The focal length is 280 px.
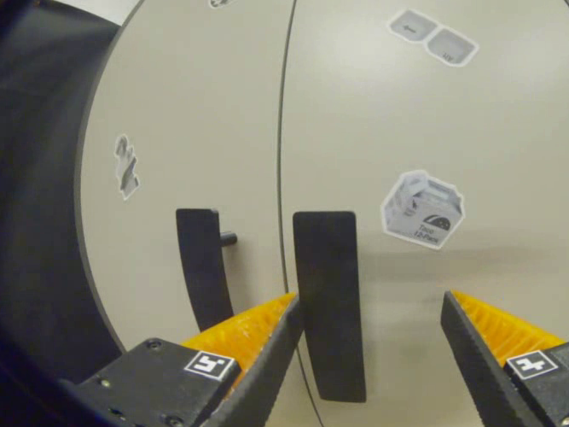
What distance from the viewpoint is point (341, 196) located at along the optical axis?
0.151 meters

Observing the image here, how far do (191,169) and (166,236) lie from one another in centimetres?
6.2

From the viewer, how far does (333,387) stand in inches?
5.28

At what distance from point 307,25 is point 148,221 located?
206 millimetres

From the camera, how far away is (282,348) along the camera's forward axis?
0.368 feet

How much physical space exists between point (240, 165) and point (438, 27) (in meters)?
0.168

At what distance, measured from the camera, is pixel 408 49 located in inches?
5.04

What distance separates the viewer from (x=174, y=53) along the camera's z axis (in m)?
0.194

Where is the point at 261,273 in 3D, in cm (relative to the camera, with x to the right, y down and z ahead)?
(-1.6, 4.4, 17.4)

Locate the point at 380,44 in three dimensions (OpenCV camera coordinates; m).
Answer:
(0.053, -0.121, 0.134)

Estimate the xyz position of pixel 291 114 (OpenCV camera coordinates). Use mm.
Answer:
(1, -68, 158)

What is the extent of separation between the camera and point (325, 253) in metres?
0.123

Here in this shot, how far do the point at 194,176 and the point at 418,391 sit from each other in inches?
9.36

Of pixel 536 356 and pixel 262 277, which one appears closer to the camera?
pixel 536 356

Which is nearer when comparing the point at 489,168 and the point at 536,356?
the point at 536,356

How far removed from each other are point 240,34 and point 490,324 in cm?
26.1

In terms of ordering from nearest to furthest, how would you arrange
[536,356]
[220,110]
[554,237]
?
[536,356] → [554,237] → [220,110]

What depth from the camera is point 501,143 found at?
11.4 centimetres

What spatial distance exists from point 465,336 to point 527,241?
0.082 m

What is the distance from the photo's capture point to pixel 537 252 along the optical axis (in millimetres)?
110

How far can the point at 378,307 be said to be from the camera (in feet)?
0.489

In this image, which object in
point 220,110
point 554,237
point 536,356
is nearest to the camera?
point 536,356
